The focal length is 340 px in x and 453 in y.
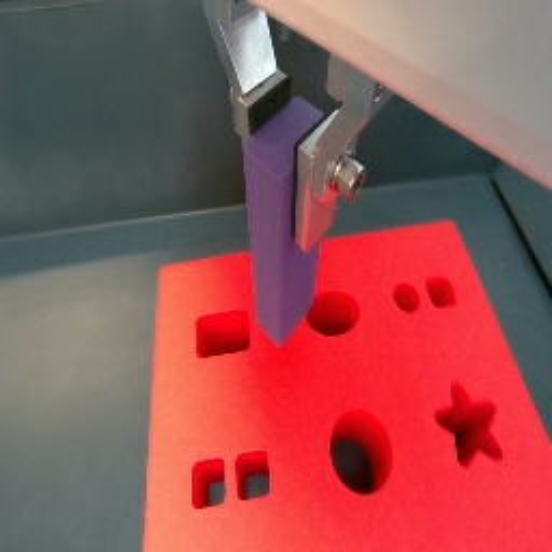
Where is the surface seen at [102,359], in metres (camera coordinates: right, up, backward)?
(-0.137, -0.051, -0.273)

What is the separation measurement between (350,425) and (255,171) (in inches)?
5.73

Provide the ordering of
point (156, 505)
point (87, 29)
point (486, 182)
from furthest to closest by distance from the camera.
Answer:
point (486, 182) → point (87, 29) → point (156, 505)

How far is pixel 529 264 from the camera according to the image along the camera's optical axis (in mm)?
303

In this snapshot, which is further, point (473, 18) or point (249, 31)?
point (249, 31)

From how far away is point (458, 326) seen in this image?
22.3 centimetres

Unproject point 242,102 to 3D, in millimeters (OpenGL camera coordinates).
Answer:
(-10, 49, -126)

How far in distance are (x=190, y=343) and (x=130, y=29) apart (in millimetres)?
189

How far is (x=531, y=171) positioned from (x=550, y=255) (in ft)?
0.969

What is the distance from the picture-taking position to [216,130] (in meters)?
0.304

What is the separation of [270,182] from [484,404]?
17.3 centimetres

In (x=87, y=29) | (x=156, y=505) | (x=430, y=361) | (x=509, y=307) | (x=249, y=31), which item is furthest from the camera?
(x=509, y=307)

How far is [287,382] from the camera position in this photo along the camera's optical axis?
20.9 centimetres

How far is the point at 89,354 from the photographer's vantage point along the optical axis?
27.5 centimetres

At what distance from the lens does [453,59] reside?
62mm

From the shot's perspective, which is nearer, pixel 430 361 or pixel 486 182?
pixel 430 361

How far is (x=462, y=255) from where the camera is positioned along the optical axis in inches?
9.75

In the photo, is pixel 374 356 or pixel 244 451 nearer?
pixel 244 451

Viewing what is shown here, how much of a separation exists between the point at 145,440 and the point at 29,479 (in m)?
0.081

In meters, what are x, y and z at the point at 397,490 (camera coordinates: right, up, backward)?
(0.070, -0.088, -0.181)

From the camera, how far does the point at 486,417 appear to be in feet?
0.668

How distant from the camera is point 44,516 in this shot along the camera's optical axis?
0.739 ft

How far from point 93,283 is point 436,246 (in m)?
0.292
